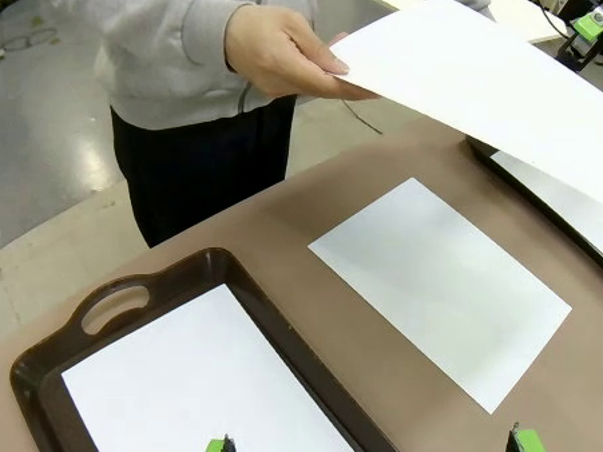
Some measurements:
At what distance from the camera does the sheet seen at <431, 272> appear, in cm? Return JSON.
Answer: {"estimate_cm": 60.3}
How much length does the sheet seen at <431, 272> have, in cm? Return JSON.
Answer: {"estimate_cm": 29.5}
